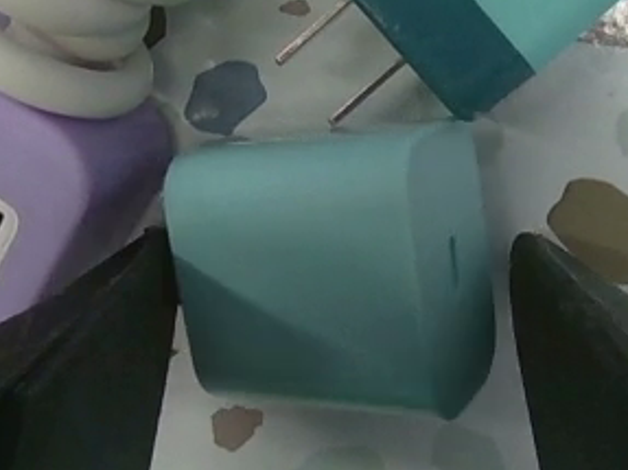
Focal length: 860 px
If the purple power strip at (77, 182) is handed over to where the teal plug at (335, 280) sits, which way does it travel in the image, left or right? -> right
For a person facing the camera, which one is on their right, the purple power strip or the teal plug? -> the purple power strip
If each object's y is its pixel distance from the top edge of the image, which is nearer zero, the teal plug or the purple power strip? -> the purple power strip
